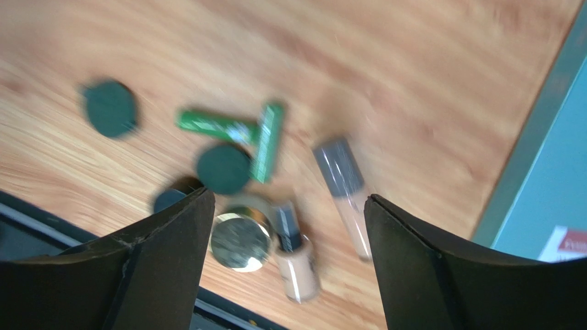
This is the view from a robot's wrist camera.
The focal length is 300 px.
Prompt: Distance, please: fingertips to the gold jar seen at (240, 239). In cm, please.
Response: About 11.3 centimeters.

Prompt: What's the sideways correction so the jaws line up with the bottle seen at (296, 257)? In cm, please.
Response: Something like 0.7 centimeters right.

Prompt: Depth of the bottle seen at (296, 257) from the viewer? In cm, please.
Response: Approximately 26.4 centimeters.

